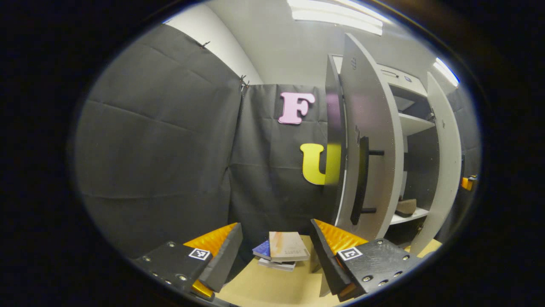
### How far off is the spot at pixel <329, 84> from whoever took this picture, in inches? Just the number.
21.4

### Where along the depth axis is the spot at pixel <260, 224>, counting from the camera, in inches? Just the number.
36.8

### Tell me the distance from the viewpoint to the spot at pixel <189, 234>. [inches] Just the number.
21.7

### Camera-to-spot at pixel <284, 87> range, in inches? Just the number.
45.3

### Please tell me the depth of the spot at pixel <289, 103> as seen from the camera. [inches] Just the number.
43.3

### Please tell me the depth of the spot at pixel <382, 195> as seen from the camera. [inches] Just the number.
5.8

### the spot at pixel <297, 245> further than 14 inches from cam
Yes.

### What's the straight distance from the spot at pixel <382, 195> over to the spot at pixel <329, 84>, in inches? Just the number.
24.4

